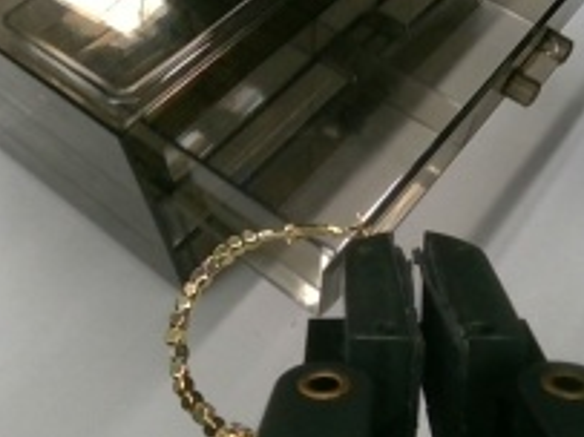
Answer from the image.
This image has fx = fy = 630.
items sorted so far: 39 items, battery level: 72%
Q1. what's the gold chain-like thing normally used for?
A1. wearing as jewelry

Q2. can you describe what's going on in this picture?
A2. a pair of black gripper fingers is in the lower right, next to a curved gold chain that looks like a bracelet. behind them is a see-through, smoky-tinted plastic container with an open compartment. it all sits on a plain pale surface.

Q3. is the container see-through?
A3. yes, it is

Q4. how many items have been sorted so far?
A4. 39 items have been sorted so far.

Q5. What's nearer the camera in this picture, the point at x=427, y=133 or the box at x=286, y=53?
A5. the box at x=286, y=53

